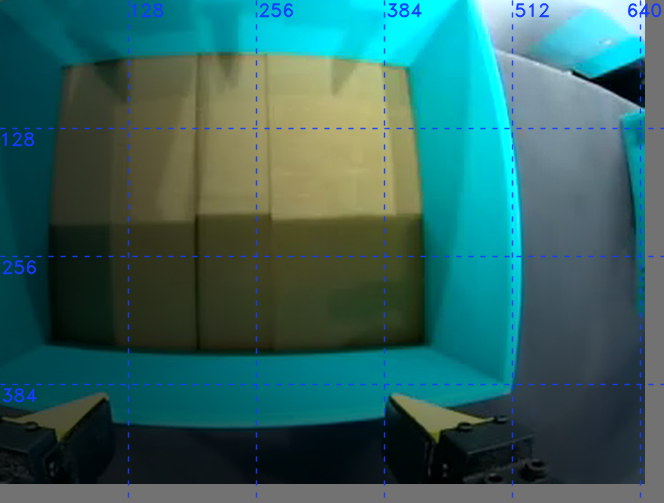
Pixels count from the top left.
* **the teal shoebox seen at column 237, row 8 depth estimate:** 26 cm
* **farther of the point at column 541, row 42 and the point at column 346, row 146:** The point at column 541, row 42
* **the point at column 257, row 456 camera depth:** 33 cm
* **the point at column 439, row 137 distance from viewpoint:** 32 cm
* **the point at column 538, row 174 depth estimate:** 40 cm
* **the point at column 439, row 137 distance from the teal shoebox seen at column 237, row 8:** 20 cm
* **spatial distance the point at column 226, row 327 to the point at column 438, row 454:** 27 cm
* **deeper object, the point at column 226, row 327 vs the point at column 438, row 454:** The point at column 226, row 327
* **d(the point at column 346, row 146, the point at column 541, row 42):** 128 cm
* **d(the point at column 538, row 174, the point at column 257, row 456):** 44 cm
